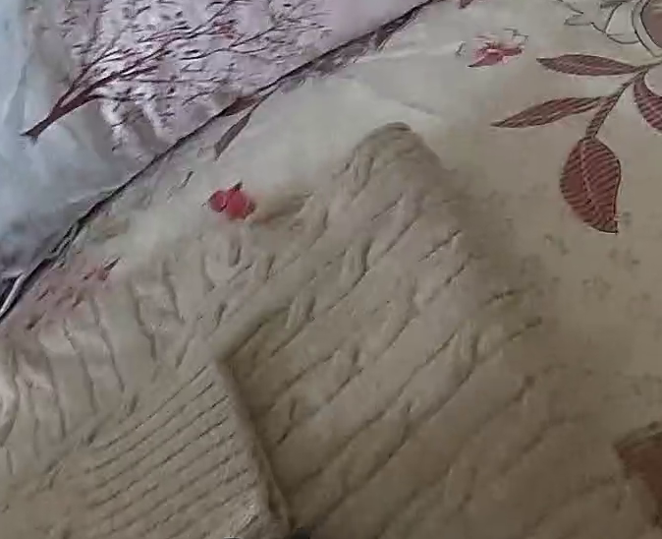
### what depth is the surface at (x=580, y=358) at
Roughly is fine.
13 cm

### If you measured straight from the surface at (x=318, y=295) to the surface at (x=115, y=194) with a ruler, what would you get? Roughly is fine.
16 cm

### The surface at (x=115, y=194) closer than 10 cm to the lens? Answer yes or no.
no

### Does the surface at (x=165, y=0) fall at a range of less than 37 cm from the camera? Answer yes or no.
yes

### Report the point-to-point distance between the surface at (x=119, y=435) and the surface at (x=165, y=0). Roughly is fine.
17 cm

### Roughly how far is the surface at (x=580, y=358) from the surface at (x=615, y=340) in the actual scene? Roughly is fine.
1 cm

